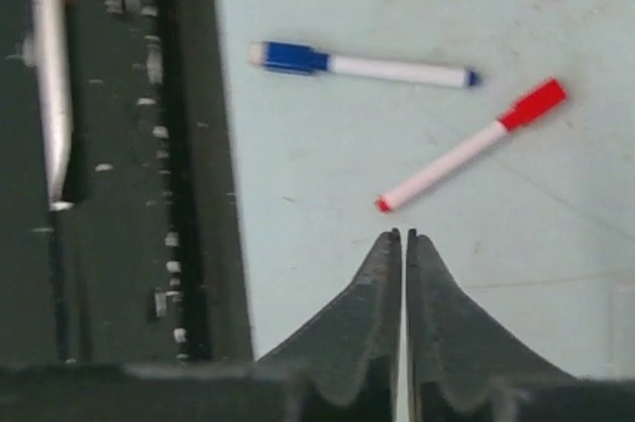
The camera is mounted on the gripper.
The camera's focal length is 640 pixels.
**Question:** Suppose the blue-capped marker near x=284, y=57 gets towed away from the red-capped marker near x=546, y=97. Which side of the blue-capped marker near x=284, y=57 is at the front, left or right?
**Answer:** Left.

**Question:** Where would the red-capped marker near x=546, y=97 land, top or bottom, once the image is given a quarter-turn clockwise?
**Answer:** Bottom.

